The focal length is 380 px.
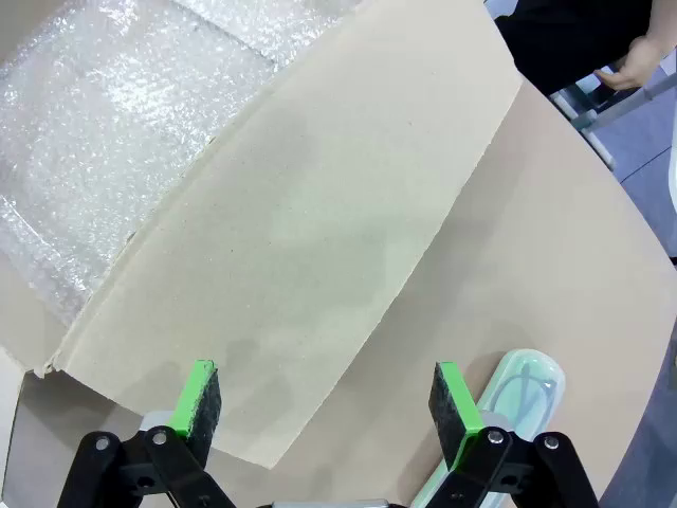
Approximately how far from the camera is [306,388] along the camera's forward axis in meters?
0.195

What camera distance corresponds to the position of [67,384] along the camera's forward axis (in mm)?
203

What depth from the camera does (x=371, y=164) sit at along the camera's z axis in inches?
7.32

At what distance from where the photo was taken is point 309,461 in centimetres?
23.3

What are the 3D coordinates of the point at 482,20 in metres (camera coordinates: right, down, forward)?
(0.099, -0.166, 0.214)

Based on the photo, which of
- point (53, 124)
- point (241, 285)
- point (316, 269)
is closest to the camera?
point (241, 285)

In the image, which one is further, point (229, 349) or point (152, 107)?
point (152, 107)

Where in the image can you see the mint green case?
[517,389]

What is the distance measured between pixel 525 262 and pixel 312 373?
0.191m

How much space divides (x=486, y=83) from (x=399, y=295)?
15.8 cm

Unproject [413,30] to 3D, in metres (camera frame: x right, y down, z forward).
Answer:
(0.041, -0.128, 0.182)

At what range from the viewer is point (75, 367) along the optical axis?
12.4cm

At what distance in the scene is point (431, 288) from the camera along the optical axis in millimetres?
260

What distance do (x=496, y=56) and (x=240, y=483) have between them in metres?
0.346

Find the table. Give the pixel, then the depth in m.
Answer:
(550, 234), 0.287 m

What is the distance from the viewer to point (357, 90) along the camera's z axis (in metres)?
0.171

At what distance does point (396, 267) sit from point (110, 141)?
206mm

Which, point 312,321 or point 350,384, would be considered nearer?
point 312,321

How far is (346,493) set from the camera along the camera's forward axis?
9.26 inches
